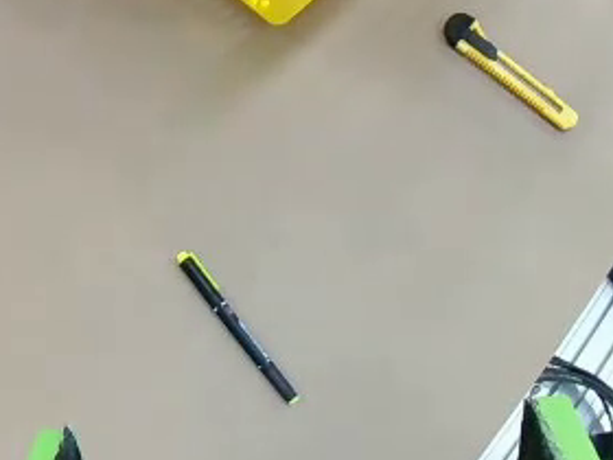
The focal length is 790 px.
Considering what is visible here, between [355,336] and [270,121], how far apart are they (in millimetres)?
180

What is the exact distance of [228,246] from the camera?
58.1 centimetres

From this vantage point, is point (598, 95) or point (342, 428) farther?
point (598, 95)

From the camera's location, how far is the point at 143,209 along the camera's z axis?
575mm

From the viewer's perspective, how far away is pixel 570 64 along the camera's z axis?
0.704 metres

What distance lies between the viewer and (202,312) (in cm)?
56.1

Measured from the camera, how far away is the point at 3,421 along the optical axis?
19.96 inches

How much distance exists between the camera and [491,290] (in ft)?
2.021

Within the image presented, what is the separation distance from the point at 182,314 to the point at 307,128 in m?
0.179

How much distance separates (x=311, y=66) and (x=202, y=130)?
10.9 cm

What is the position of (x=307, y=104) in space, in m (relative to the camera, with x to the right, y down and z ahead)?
(0.001, -0.101, 0.630)

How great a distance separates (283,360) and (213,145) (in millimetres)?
172

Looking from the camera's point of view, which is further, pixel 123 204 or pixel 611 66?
pixel 611 66

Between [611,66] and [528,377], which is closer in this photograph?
[528,377]

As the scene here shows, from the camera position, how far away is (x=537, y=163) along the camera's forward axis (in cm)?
66.2

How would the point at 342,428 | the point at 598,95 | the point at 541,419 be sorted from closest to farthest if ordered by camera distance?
the point at 541,419 < the point at 342,428 < the point at 598,95

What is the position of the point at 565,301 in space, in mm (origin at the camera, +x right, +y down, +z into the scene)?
(213, 60, 627)

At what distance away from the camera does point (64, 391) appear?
52.3 centimetres

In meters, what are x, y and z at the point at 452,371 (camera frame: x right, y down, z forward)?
(0.111, 0.107, 0.589)

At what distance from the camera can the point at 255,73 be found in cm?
62.8

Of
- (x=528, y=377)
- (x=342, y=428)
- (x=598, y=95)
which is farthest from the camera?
(x=598, y=95)

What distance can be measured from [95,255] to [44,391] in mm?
104

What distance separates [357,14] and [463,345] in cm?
29.3
